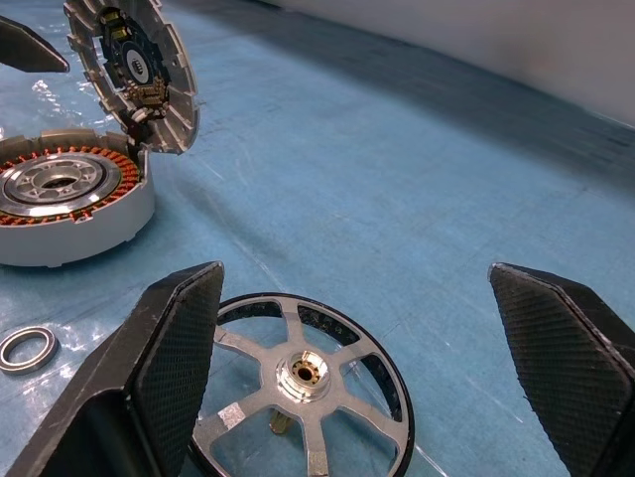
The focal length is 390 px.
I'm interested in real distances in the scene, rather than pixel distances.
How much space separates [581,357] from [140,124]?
0.699 ft

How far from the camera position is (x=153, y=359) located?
6.4 cm

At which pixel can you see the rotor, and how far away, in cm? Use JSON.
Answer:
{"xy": [302, 383], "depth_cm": 12.7}

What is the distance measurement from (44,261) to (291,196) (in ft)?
0.448

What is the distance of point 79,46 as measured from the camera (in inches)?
7.60

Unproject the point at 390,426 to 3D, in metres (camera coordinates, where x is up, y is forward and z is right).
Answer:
(-0.064, 0.134, 0.026)

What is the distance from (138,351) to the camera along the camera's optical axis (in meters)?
0.064

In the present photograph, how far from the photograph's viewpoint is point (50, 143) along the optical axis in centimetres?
22.0

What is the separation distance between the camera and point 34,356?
154mm

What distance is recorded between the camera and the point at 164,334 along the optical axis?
2.68 inches

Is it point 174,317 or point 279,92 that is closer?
point 174,317

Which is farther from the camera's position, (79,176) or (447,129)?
(447,129)

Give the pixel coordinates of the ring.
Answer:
[27, 349]

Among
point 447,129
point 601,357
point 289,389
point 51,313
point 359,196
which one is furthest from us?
point 447,129

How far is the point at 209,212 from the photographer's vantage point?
23.1cm

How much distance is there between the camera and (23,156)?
21.2 centimetres

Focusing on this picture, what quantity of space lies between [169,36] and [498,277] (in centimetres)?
15.8

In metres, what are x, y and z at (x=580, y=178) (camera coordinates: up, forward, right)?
(0.054, 0.337, 0.230)

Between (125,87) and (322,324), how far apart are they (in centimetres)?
15.7
